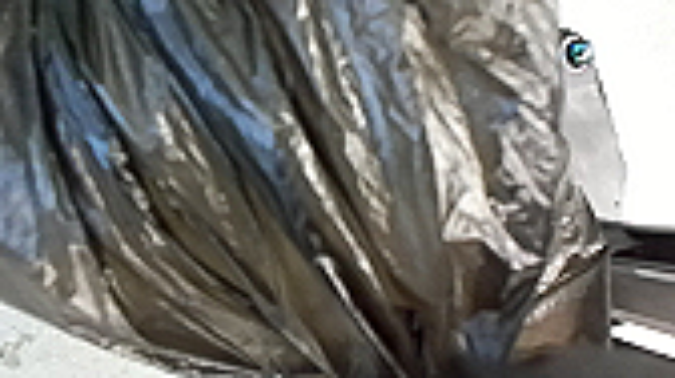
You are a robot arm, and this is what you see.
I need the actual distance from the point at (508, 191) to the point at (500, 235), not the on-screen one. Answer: 1.6 cm
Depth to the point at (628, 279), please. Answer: 21.3 cm
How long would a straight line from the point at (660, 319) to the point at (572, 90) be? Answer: 35.7 cm
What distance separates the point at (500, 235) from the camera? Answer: 12.8 cm
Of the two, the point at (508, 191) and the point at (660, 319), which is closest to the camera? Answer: the point at (508, 191)
